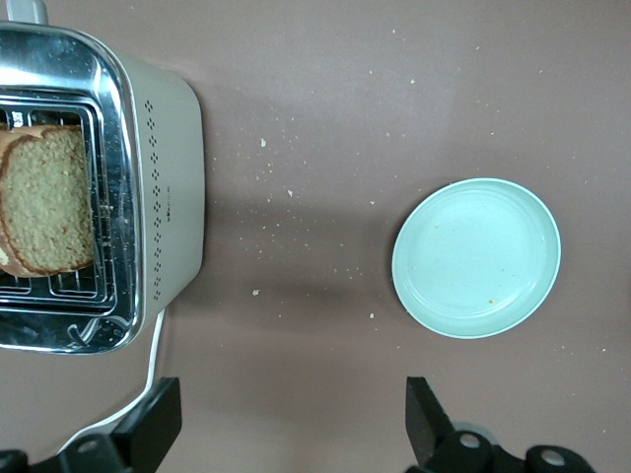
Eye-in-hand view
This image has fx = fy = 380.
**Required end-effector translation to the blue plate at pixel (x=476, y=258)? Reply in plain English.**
0.203 meters to the right, 0.014 meters up and 0.305 meters forward, relative to the hand.

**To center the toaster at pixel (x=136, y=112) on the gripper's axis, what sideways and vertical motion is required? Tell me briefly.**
It's 0.121 meters to the left and 0.144 meters up.

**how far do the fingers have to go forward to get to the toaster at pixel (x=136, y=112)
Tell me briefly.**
0.122 meters more.

